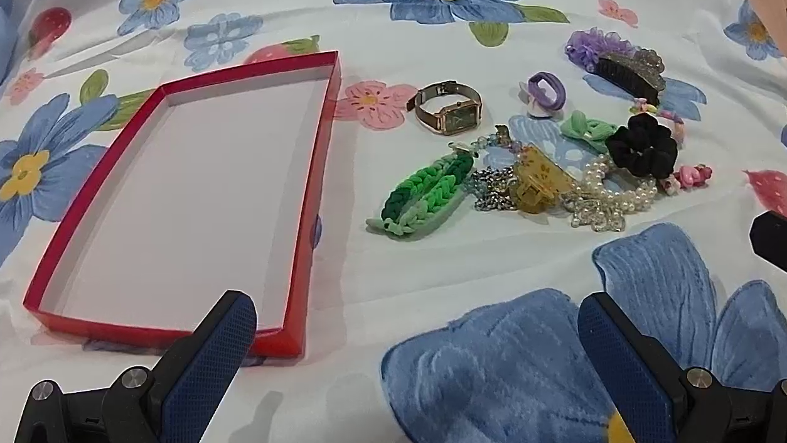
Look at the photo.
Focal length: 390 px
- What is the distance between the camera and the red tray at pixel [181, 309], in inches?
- 7.3 in
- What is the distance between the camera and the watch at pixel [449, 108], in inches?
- 11.7 in
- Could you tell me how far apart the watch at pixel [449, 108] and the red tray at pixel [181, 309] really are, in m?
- 0.236 m
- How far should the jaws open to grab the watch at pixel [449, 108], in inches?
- 2.2 in
